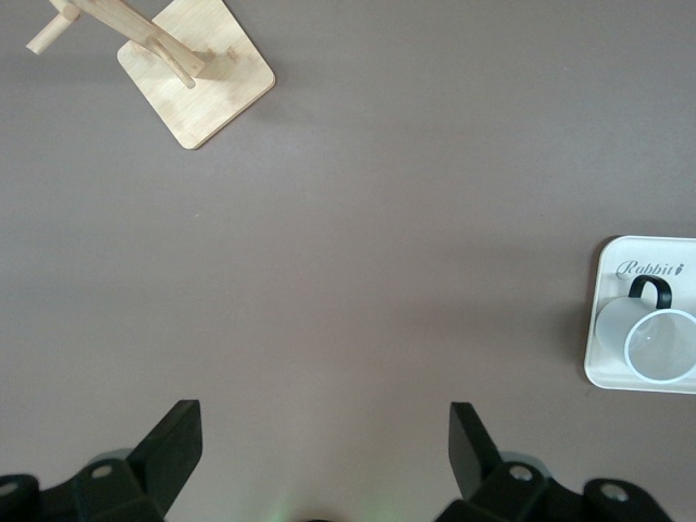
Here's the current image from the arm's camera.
Tell me if the point at (291, 449) is nearer to the camera than 30 cm.
A: No
B: Yes
Answer: A
Between the point at (291, 449) and the point at (654, 45), what's the distance?
A: 75 cm
B: 112 cm
Answer: A
Checking: how far is the point at (586, 479) from my camera right now?
A: 100 cm
B: 40 cm
C: 64 cm
Answer: C
